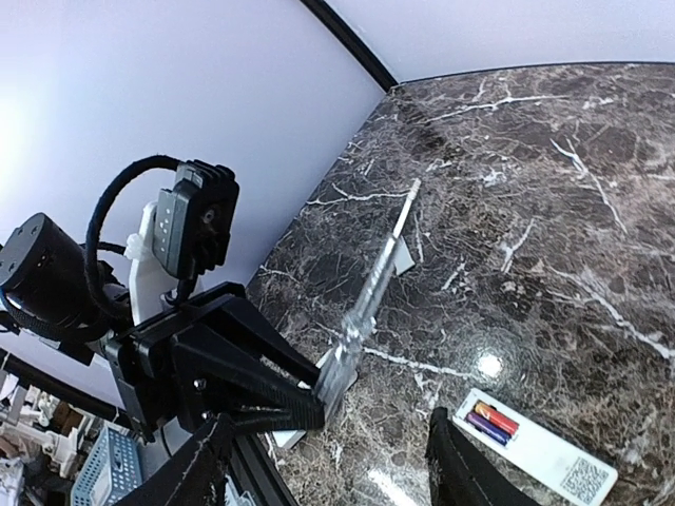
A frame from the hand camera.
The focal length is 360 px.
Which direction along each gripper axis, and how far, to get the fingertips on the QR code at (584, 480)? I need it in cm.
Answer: The fingertips need to go 17.9 centimeters to the right, 12.9 centimeters down and 2.6 centimeters forward.
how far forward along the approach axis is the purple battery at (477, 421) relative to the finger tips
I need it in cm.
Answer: Close to 11.4 centimeters.
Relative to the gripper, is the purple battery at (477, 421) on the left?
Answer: no
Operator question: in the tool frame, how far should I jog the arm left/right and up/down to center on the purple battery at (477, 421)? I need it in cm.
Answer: In gripper coordinates, pointing the fingers straight at the purple battery at (477, 421) calls for a shift of 12.4 centimeters to the right and 15.0 centimeters down.
